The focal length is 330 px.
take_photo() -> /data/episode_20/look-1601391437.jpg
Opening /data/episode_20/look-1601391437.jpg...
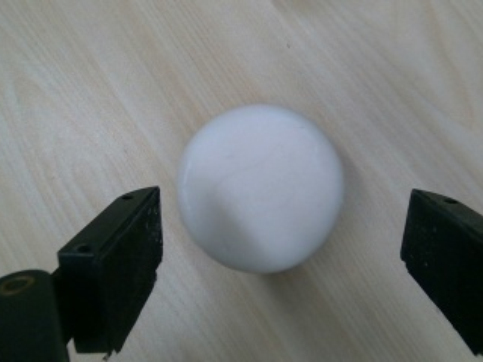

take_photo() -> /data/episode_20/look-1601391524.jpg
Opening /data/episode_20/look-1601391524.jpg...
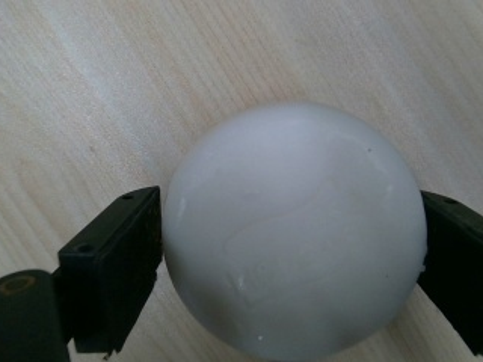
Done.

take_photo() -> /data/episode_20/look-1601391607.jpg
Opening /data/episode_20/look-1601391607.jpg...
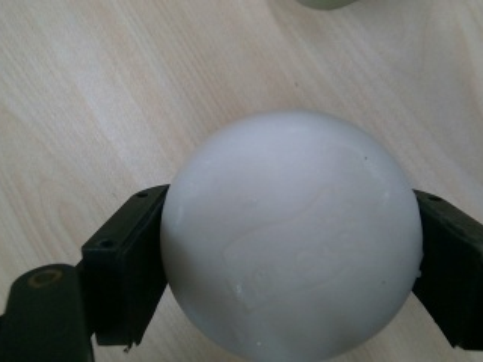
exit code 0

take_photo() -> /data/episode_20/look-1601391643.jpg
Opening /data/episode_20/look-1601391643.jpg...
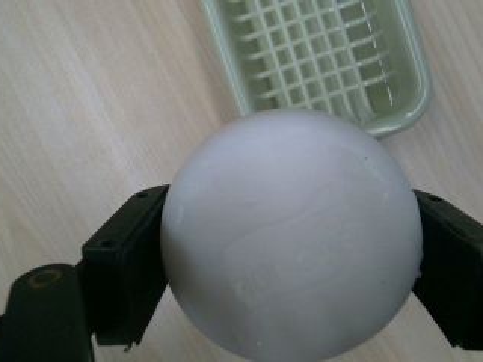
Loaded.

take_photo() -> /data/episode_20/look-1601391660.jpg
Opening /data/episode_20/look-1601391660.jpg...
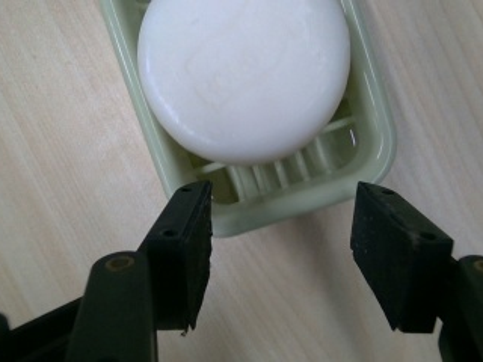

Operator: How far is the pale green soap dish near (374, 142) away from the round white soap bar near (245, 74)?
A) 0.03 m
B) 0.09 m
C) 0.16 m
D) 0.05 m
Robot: D
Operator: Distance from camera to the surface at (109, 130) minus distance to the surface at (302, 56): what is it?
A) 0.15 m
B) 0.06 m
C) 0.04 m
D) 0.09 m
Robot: B
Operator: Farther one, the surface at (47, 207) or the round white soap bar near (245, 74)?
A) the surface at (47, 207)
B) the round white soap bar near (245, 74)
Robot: A
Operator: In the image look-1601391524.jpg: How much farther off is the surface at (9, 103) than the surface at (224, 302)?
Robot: 0.04 m
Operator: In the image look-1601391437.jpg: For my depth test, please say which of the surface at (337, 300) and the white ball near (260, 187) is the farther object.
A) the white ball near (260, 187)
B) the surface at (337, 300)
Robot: B
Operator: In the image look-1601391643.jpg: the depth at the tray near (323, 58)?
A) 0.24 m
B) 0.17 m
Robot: B
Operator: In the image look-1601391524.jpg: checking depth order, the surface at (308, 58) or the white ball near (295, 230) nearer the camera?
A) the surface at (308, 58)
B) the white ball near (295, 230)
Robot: B
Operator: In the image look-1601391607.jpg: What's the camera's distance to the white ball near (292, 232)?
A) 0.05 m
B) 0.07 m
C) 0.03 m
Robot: B
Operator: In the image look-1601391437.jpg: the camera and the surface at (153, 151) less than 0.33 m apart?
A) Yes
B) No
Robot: A
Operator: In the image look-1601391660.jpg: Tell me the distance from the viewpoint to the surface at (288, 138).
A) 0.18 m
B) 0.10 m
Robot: B
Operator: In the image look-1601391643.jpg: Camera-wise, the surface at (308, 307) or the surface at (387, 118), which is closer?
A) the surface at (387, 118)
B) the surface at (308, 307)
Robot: B
